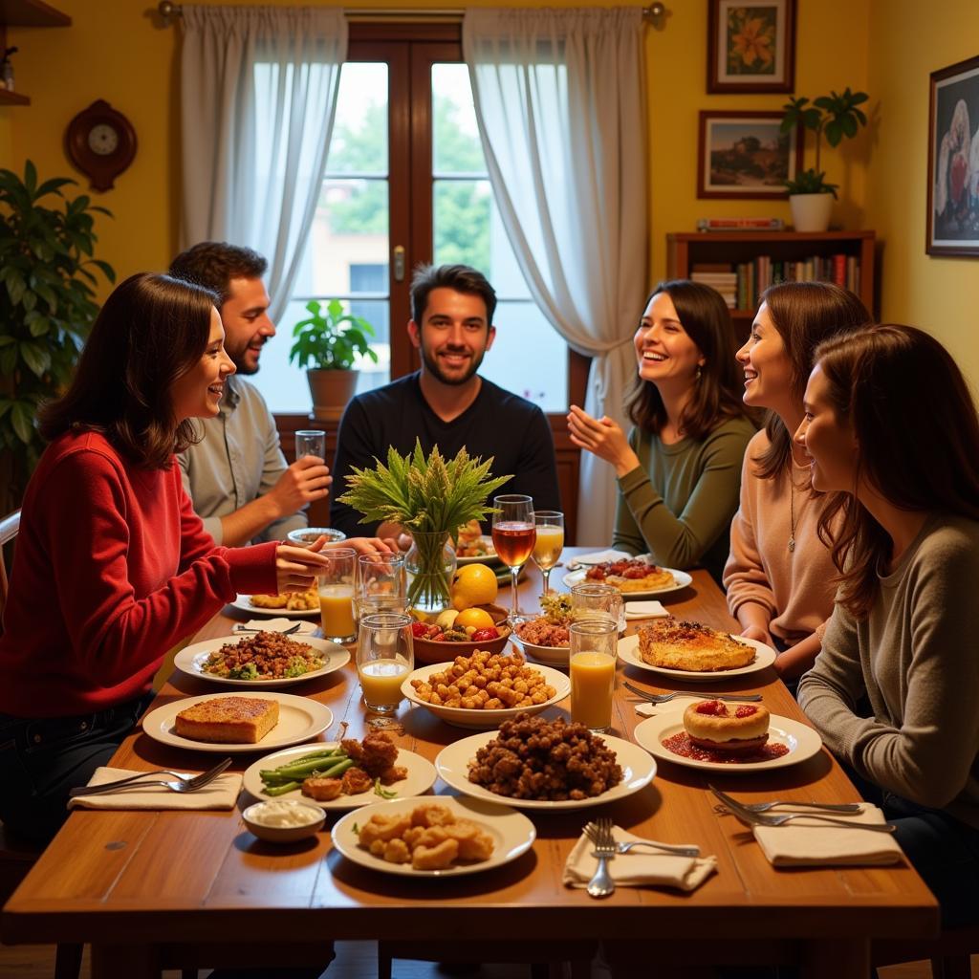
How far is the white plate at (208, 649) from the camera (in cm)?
204.9
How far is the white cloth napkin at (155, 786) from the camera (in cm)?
151.7
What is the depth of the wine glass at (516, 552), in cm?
231.2
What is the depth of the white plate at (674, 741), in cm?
170.1
